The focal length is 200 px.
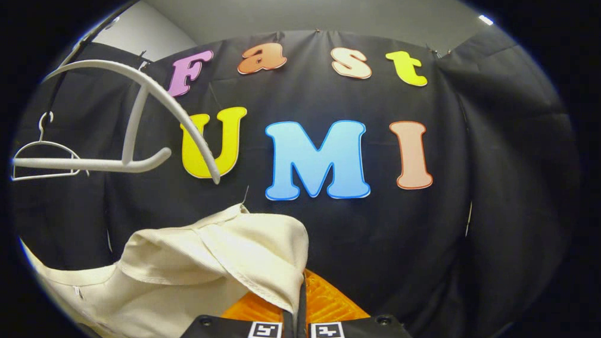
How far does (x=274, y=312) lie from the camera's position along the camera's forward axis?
0.230ft

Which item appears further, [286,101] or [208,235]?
[286,101]

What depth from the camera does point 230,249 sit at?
0.344ft

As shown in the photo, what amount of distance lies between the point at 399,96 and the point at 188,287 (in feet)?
3.191

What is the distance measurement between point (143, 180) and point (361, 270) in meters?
1.070

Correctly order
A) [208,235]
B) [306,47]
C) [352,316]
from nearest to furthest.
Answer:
[352,316] < [208,235] < [306,47]

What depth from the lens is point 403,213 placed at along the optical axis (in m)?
0.668

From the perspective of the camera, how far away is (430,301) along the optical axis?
61.0cm

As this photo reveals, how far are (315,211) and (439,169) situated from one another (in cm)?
59.6

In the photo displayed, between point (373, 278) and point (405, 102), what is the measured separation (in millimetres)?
900

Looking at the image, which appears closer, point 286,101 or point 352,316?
point 352,316

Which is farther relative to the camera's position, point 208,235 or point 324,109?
point 324,109

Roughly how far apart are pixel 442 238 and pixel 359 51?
3.716ft

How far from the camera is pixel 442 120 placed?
0.707 metres

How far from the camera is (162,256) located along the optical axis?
0.310ft

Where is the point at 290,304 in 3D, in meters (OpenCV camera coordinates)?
(-0.005, 0.081, 0.077)

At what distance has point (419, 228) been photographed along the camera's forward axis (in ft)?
2.175

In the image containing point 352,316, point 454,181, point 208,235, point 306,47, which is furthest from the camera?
point 306,47

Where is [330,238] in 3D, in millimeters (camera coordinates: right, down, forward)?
(112, 287, 652)

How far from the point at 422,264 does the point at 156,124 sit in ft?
4.897

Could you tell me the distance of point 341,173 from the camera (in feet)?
2.226

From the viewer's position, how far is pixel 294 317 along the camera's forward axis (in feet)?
0.219

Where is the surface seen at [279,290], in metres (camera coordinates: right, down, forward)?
(-0.011, 0.075, 0.084)
